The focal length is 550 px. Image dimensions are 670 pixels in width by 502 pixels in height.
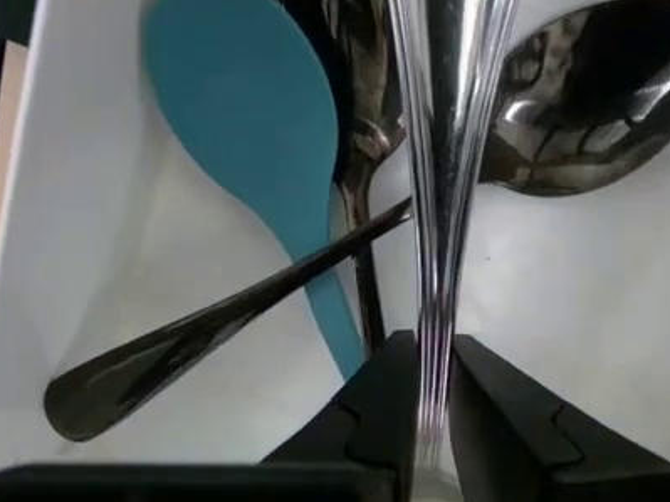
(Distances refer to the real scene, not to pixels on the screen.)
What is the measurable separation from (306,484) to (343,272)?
106mm

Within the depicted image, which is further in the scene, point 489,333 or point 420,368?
point 489,333

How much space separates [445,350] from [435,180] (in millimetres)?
32

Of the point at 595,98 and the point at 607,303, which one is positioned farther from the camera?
the point at 607,303

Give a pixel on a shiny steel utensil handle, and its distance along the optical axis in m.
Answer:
(437, 177), 0.088 m

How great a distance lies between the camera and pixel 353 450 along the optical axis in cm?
6.1

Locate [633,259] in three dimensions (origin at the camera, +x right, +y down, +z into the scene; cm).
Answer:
(8.1, 0.2, 14.0)

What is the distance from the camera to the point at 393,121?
0.13 metres

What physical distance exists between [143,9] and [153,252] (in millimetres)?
65

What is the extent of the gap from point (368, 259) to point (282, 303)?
28 mm

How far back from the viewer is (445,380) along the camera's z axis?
0.323 ft

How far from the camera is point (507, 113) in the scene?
0.413 feet

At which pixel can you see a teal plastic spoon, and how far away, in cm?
[244,101], 11.7 cm

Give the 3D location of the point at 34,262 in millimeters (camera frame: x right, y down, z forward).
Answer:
(-55, 2, 105)

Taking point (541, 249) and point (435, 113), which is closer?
point (435, 113)

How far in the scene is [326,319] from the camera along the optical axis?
0.458 ft

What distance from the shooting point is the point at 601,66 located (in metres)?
0.12

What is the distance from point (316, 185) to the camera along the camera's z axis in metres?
0.13

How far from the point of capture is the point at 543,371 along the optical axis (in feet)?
0.50
